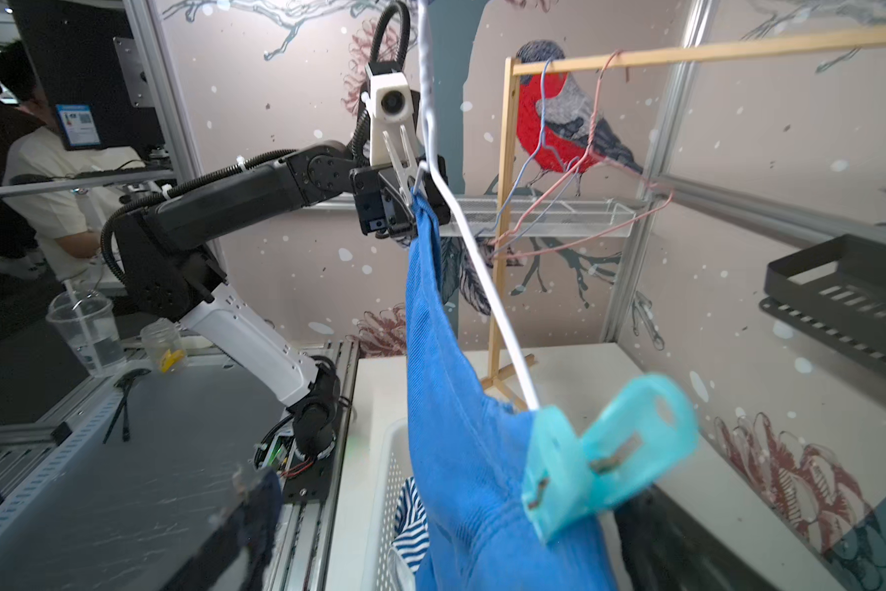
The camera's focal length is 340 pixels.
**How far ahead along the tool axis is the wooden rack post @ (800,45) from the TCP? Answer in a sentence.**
The axial distance from the jaws to the wooden rack post @ (800,45) is 27.7 cm.

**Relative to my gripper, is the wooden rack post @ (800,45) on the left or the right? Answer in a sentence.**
The wooden rack post @ (800,45) lies to the gripper's right.

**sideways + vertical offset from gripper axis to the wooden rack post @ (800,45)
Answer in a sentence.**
In the end effector's frame, pointing the fingers straight at the wooden rack post @ (800,45) calls for a shift of 29.6 cm to the right and 13.6 cm up.

